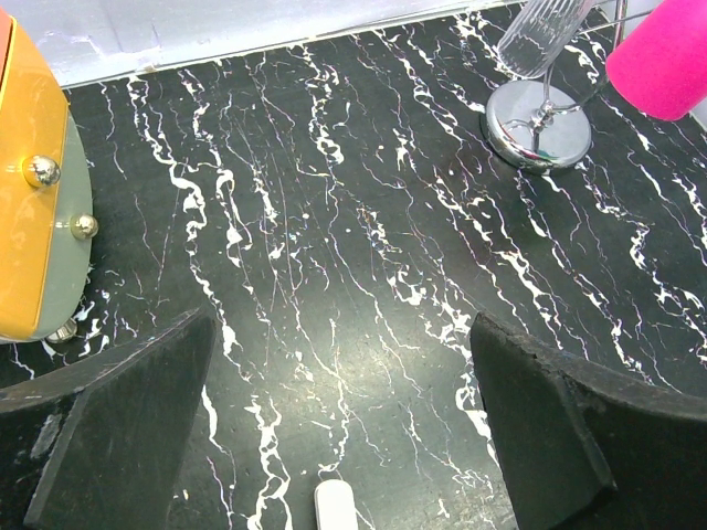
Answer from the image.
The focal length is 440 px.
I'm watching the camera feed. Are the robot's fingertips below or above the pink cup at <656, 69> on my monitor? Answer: Below
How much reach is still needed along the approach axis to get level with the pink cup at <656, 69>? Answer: 253 mm
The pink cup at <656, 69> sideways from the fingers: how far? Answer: Right 242 mm
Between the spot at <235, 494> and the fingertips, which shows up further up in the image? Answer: The fingertips
